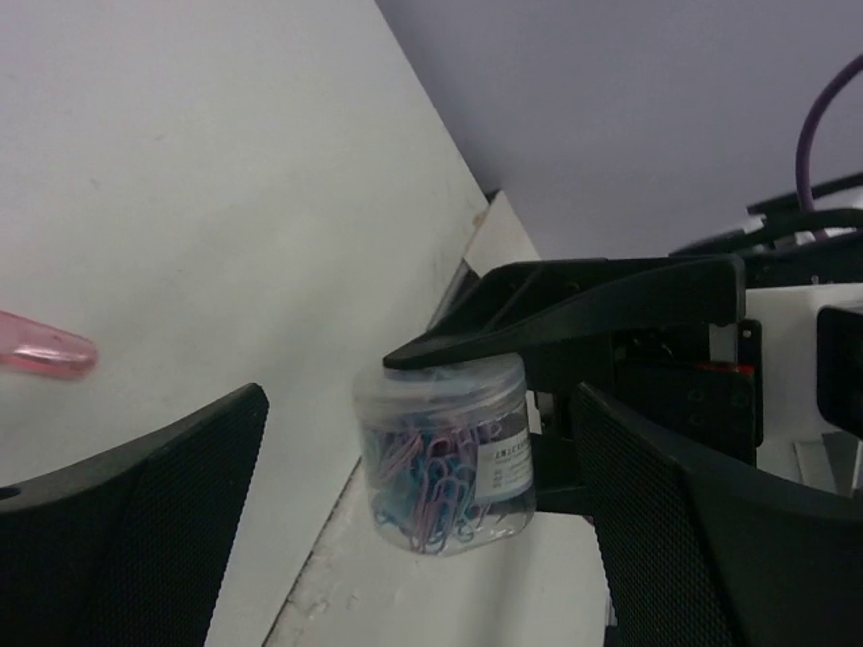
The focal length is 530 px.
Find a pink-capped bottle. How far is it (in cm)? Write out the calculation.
Pixel: (34, 347)
Edges: (36, 373), (51, 326)
Size in pixels = √((51 - 36)² + (373 - 326)²) = 49 px
Real size ≈ 2.6 cm
Depth = focal length × real size / size in pixels = 530 × 2.6 / 49 = 28.1 cm
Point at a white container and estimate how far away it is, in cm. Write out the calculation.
Pixel: (445, 434)
Edges: (437, 367), (453, 552)
Size in pixels = √((453 - 437)² + (552 - 367)²) = 186 px
Real size ≈ 5.6 cm
Depth = focal length × real size / size in pixels = 530 × 5.6 / 186 = 16.0 cm
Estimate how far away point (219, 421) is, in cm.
11.6
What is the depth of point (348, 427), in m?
0.425
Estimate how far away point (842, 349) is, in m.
0.167
